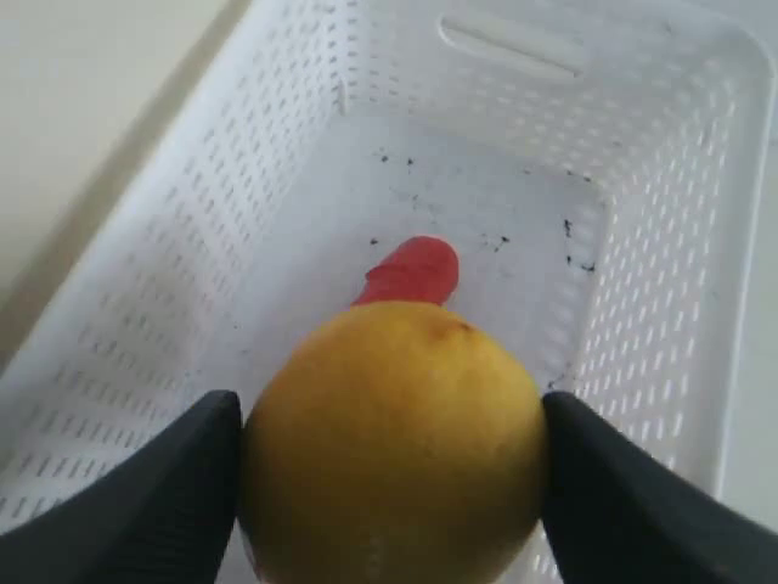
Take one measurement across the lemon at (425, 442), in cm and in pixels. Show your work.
True size ≈ 5.3 cm
Endpoints: (244, 442), (546, 442)
Size in the image = 546 - 244 = 302 px
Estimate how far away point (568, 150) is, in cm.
23.6
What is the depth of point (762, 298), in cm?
24.2
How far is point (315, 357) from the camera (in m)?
0.106
